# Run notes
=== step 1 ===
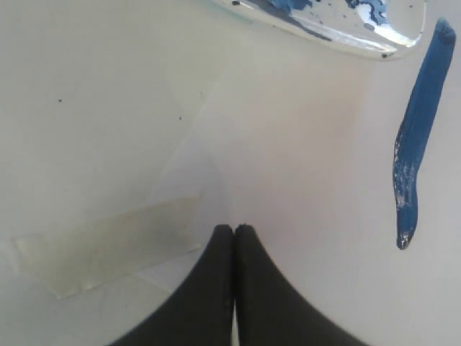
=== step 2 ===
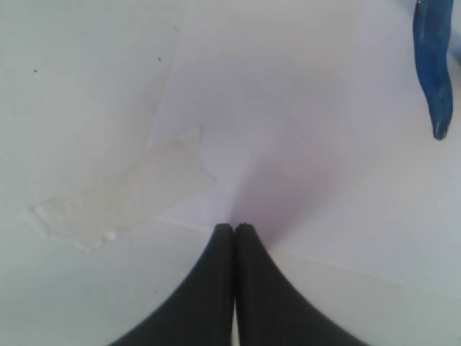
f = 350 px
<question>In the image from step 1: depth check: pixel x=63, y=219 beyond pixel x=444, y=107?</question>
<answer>No</answer>
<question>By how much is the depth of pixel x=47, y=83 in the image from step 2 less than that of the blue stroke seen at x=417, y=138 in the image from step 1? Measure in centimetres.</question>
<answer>6.2 centimetres</answer>
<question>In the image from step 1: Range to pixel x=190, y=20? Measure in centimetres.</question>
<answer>Around 12.7 centimetres</answer>
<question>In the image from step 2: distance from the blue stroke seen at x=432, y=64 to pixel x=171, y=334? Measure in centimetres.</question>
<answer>Around 15.2 centimetres</answer>
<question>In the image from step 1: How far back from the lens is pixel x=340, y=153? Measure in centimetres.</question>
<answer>Around 14.8 centimetres</answer>
